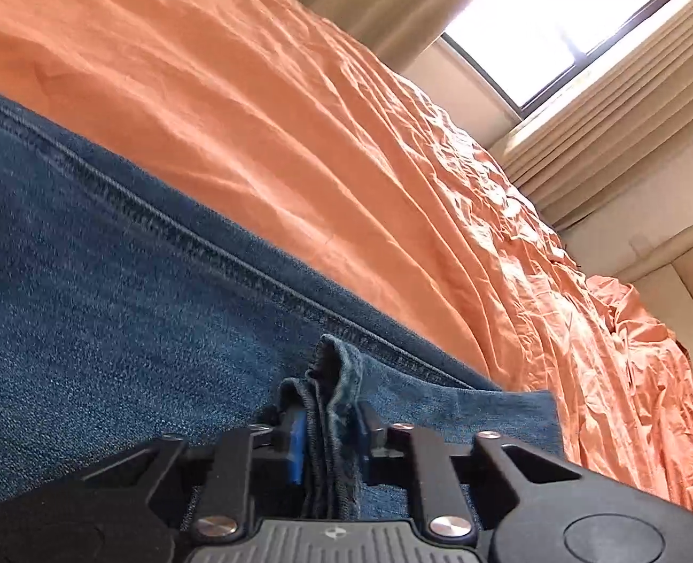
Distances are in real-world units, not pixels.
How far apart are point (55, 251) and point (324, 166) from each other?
22.8cm

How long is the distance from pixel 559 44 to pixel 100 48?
2.005m

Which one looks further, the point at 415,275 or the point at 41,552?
the point at 415,275

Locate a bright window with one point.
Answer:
[573,21]

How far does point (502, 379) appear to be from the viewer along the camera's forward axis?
1.142 ft

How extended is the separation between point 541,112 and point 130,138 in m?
1.921

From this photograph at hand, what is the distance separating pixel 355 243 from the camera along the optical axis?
0.981 feet

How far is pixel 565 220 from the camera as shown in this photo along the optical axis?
198.7 centimetres

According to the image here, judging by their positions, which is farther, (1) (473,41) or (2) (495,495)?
(1) (473,41)

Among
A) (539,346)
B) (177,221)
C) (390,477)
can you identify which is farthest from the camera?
(539,346)

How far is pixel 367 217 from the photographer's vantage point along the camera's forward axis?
31.8 cm

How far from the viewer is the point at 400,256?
32.3 centimetres

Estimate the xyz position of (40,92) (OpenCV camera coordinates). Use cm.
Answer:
(-17.2, -11.3, 15.7)

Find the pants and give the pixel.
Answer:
[333,385]

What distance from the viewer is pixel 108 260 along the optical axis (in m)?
0.134

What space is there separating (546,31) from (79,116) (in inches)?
78.96

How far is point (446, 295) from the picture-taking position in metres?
0.360

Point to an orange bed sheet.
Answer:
(279, 117)

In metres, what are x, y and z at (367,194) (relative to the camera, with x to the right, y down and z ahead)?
(0.018, -0.076, 0.345)

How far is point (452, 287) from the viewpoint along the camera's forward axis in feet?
1.208
